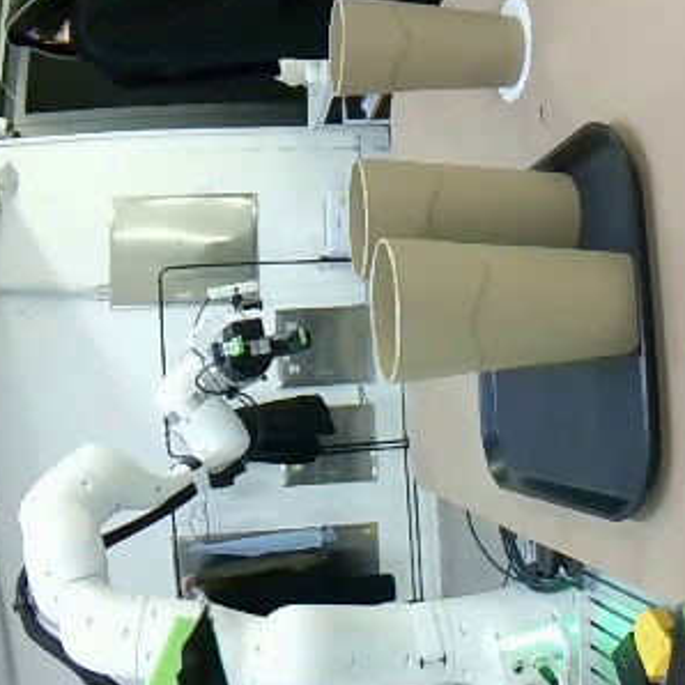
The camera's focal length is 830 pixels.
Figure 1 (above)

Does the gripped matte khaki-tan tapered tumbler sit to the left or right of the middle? Right
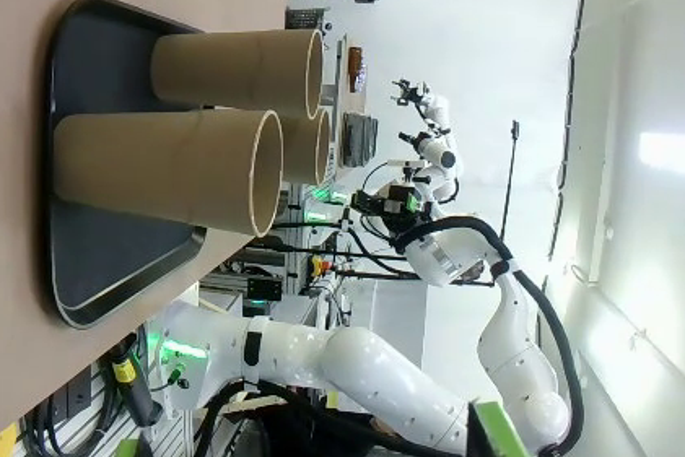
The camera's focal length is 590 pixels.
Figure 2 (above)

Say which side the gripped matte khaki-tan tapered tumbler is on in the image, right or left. Left
